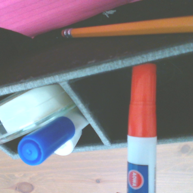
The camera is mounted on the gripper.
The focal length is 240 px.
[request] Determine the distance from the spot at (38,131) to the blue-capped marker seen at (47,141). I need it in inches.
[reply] The segment joining the spot at (38,131) and the blue-capped marker seen at (47,141) has a length of 0.3 in.
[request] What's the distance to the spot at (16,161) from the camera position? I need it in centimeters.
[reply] The spot at (16,161) sits 32.4 cm from the camera.
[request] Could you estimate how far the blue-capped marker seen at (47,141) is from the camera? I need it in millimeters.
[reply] Along the camera's viewing axis, the blue-capped marker seen at (47,141) is 114 mm out.
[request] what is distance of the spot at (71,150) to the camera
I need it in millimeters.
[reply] Seen from the camera, the spot at (71,150) lies at a depth of 173 mm.
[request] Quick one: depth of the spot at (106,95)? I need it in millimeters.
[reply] The distance from the camera to the spot at (106,95) is 184 mm.
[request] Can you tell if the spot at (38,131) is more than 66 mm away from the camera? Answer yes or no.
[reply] yes
